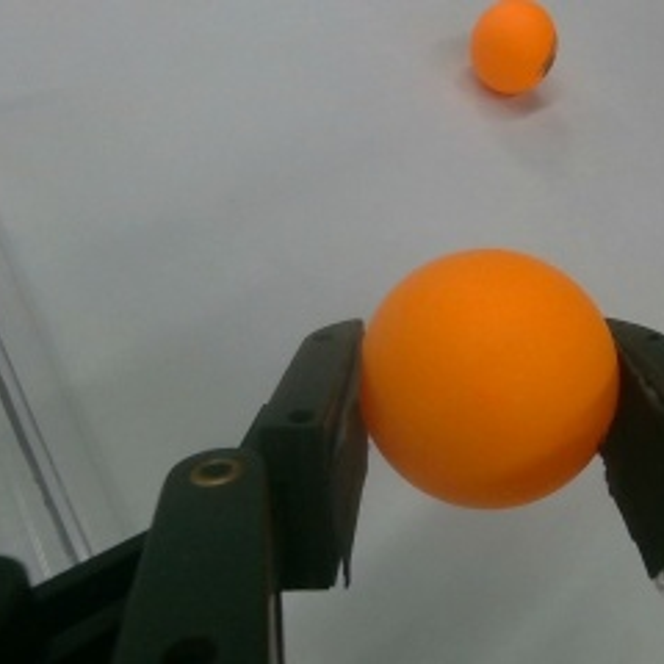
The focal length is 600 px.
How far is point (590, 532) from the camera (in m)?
0.19
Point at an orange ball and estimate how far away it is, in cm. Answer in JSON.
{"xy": [515, 34], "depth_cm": 26.0}
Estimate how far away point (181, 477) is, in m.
0.07
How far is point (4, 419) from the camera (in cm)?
17.1
